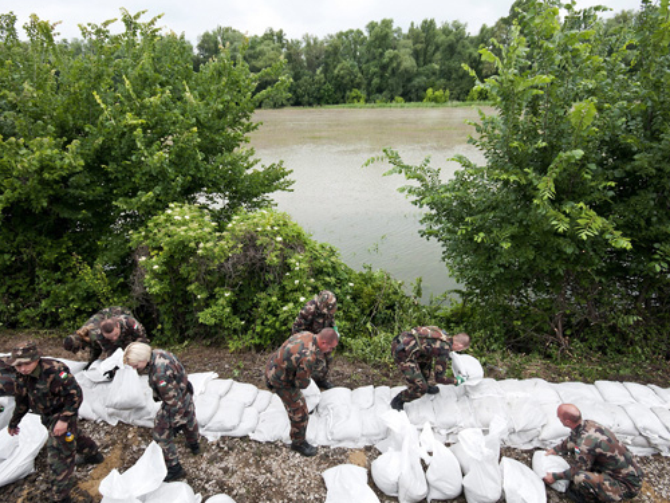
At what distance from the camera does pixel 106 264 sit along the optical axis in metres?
5.88

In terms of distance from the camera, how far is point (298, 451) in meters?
3.35

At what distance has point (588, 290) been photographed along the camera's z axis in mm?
4663

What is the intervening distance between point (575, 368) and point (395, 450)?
2.48 meters

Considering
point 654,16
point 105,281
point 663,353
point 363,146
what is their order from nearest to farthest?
point 654,16
point 663,353
point 105,281
point 363,146

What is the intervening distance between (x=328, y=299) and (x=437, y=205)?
1683mm

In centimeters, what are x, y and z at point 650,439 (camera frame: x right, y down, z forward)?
(253, 151, 324)

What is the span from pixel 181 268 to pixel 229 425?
2.03m

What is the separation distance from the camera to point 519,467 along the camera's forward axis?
118 inches

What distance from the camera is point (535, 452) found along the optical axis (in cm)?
324

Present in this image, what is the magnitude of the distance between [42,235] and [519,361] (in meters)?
6.46

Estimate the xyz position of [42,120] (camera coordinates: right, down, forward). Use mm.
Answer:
(-3984, -1788, 5622)

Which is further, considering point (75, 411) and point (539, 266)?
point (539, 266)

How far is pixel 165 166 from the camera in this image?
5440mm

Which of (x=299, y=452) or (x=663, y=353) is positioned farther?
(x=663, y=353)

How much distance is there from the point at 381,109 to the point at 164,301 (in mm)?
30615

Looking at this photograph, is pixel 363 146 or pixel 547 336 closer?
pixel 547 336

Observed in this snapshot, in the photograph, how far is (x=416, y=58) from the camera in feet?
140

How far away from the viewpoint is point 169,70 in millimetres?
6474

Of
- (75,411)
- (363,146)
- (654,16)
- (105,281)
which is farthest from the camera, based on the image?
(363,146)

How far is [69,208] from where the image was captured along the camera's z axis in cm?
574

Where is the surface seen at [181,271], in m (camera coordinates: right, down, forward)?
(-1.79, 0.23, 4.78)

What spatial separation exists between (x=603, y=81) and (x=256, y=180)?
4.65 m
